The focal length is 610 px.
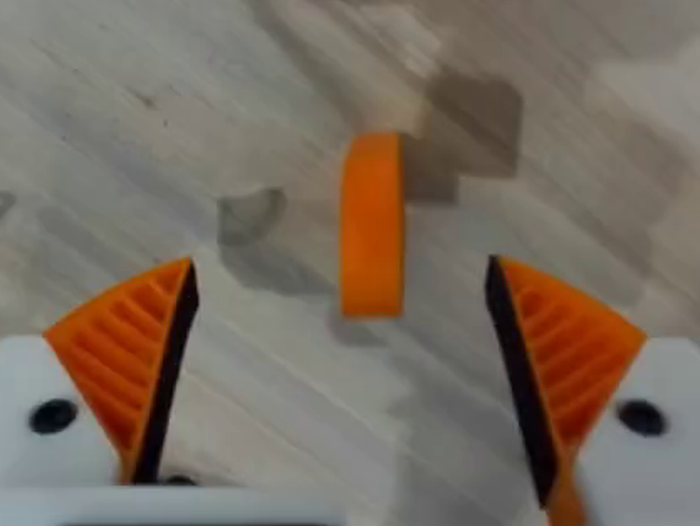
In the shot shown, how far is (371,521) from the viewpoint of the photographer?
0.347 meters

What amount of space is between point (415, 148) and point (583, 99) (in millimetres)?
69

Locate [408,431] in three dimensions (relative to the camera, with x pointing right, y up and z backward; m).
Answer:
(0.030, -0.087, -0.319)

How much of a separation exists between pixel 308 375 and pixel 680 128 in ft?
0.655

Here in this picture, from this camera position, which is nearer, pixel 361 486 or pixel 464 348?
pixel 464 348

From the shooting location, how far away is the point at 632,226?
0.266 metres

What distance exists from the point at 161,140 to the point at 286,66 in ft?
0.215

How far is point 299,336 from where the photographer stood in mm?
303

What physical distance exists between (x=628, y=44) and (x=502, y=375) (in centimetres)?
15.6

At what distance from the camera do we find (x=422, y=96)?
253 mm

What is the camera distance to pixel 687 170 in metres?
0.255

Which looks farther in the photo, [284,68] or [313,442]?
[313,442]

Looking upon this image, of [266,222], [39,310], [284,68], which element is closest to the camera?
[284,68]

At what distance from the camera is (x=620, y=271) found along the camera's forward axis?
0.901 feet

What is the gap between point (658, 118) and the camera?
0.814 feet

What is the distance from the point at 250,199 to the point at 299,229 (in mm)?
26

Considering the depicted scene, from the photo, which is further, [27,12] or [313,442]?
[313,442]

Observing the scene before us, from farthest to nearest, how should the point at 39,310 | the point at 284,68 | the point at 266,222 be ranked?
the point at 39,310 > the point at 266,222 > the point at 284,68

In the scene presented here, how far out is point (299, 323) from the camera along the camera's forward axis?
0.985 feet

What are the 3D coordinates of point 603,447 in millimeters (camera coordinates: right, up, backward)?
(59, -43, -145)

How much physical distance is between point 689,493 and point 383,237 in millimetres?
105

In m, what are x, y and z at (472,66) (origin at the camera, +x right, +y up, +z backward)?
(0.049, 0.079, -0.247)

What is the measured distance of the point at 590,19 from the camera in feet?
0.776
